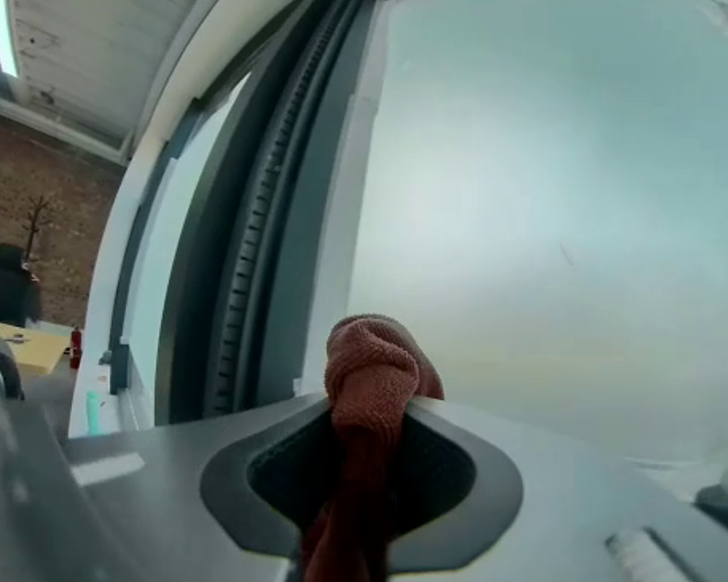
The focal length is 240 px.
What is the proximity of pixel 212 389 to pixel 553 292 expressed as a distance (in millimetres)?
270

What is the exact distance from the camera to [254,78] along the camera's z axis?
0.23 m

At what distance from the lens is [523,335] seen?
137 millimetres

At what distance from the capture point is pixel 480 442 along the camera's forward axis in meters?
0.06

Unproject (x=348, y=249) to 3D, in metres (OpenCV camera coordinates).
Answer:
(-0.016, -0.041, 0.234)

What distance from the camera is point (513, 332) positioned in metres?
0.14

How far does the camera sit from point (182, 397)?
0.18m

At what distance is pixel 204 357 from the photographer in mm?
196

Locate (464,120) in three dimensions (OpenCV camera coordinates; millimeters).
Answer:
(93, -159, 184)

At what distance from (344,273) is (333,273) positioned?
0.01m

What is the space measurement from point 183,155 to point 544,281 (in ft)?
6.16

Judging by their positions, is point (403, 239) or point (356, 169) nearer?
point (403, 239)

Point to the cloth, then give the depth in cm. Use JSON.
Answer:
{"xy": [373, 369], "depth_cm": 8.9}

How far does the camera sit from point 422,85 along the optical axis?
21.8 centimetres

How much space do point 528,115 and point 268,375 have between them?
1.067 feet

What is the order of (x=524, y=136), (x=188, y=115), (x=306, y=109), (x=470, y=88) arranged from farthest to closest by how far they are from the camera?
(x=188, y=115) > (x=306, y=109) > (x=470, y=88) > (x=524, y=136)

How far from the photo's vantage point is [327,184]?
0.834 feet

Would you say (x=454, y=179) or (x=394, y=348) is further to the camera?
(x=454, y=179)
